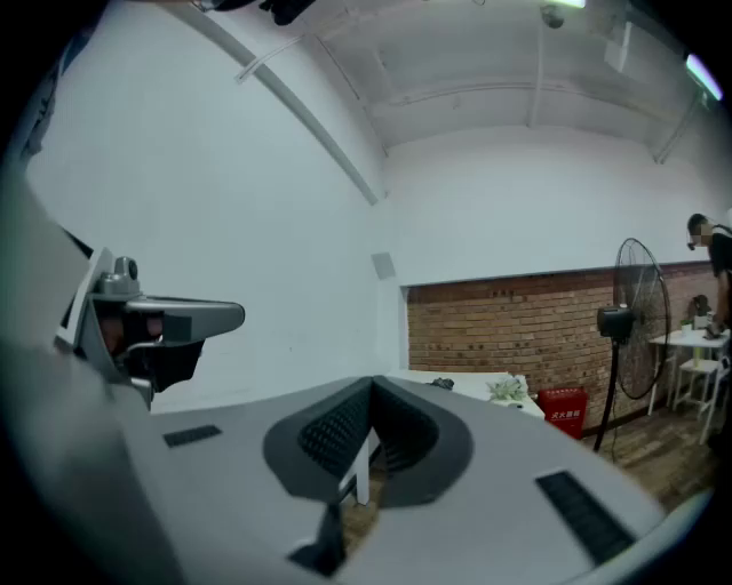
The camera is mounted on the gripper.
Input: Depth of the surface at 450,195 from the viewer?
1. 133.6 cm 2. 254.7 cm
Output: 1
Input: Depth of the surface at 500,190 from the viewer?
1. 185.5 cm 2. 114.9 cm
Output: 2
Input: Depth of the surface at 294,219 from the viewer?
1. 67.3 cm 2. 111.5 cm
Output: 1
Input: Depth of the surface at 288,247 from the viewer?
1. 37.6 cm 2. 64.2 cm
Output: 2
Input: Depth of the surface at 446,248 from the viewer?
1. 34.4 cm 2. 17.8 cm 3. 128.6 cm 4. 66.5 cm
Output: 3
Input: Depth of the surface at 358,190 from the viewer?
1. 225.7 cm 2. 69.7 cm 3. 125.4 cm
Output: 3
